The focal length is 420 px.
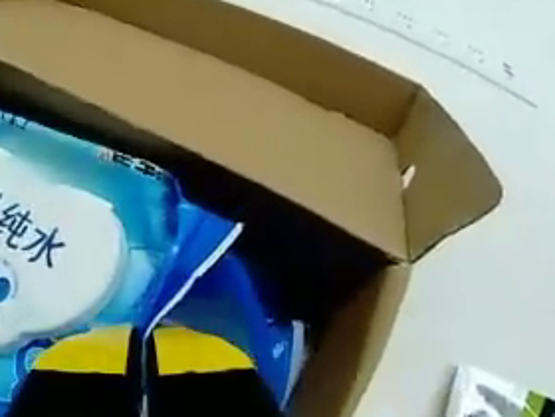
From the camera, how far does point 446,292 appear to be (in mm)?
232

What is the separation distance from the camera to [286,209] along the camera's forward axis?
138 mm

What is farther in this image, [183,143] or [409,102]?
[409,102]

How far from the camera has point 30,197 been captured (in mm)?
136

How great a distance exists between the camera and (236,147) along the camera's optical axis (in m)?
0.154

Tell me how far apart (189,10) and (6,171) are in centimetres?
18.1

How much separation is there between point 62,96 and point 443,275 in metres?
0.225

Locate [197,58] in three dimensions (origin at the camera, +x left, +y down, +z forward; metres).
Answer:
(0.049, -0.097, 0.254)

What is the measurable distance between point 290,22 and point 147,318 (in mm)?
297

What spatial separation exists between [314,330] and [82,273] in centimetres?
9.2

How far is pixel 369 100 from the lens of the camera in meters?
0.260

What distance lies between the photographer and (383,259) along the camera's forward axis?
13.4 centimetres

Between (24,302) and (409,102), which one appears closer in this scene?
(24,302)

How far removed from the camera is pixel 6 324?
0.115m

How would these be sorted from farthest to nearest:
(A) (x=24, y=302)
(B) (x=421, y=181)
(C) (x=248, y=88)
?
(C) (x=248, y=88) > (B) (x=421, y=181) > (A) (x=24, y=302)

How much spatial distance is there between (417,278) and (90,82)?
202 mm

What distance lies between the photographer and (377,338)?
0.381 ft

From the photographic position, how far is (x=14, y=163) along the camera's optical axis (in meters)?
0.142

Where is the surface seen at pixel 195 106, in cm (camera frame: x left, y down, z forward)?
(3.5, -4.5, 17.6)

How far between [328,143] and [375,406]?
133 mm

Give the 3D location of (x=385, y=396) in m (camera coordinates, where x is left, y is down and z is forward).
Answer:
(-0.061, 0.095, 0.195)

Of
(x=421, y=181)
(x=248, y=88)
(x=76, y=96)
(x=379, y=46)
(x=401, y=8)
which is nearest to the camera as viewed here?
(x=76, y=96)

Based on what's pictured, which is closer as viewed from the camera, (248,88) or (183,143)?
(183,143)
